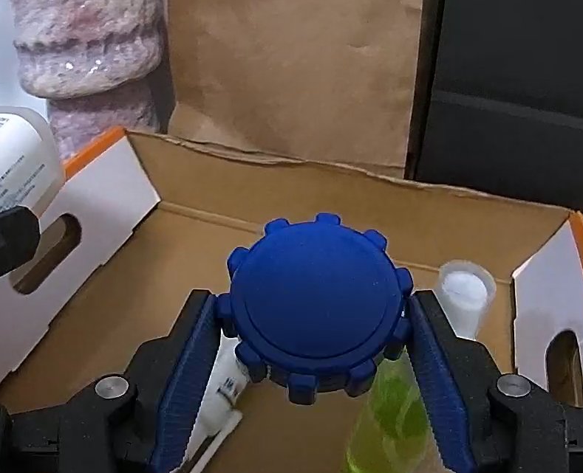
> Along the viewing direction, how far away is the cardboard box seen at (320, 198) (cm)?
29.7 cm
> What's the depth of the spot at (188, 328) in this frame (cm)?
9.7 cm
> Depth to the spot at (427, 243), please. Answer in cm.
29.1 cm
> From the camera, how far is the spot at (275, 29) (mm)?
287 mm
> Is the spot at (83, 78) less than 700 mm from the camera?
yes
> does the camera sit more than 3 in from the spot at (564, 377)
yes
